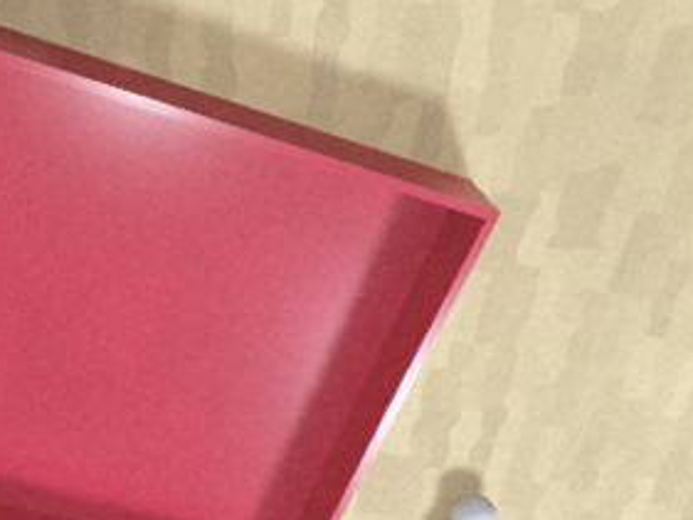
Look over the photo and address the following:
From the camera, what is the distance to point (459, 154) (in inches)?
13.96

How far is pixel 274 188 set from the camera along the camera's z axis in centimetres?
34.4

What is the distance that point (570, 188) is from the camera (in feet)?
1.21

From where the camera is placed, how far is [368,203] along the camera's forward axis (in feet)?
1.16

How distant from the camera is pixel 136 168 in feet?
1.08

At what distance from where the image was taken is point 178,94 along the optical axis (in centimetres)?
30.6

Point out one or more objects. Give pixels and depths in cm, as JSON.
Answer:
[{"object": "tray", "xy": [23, 289], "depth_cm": 34.3}]
